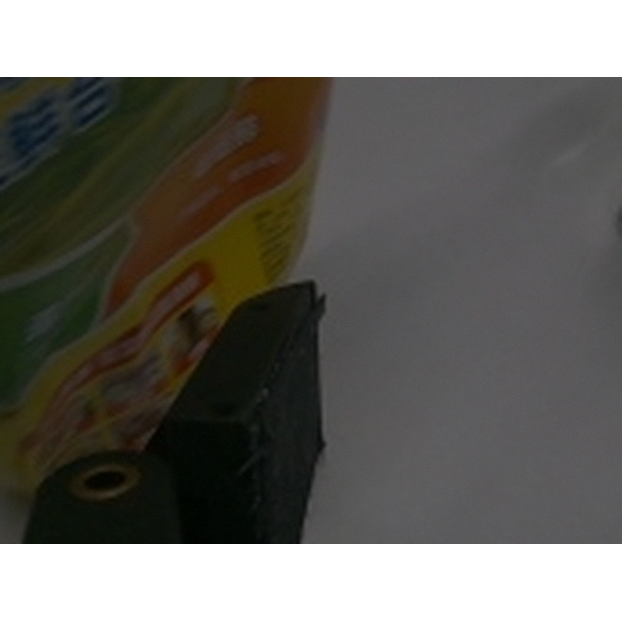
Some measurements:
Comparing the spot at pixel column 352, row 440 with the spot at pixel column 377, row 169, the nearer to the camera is the spot at pixel column 352, row 440.
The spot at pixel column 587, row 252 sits thirty-one centimetres from the camera.
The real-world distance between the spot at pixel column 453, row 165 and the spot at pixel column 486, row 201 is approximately two centimetres.
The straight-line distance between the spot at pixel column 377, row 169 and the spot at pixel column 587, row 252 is nine centimetres.
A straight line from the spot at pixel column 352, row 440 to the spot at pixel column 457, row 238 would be ten centimetres long.
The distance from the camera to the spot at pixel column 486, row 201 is thirty-one centimetres.
